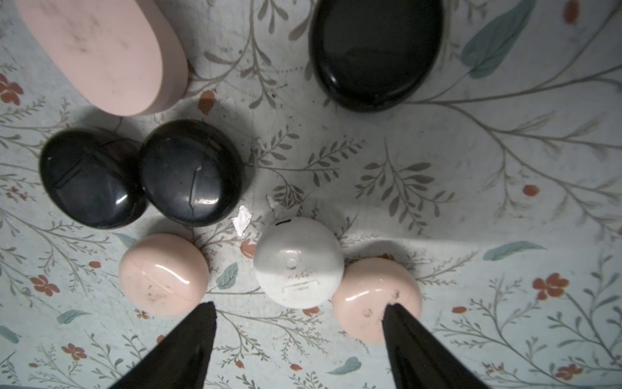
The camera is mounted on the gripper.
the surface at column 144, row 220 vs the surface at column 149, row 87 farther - The surface at column 144, row 220.
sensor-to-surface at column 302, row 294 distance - 11.7 centimeters.
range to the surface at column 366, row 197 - 11.8 centimeters.
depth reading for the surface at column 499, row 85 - 9.7 centimeters.
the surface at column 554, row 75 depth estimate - 9.5 centimeters.
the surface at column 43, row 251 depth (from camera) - 14.4 centimeters.
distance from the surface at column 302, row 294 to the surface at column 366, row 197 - 5.9 centimeters.
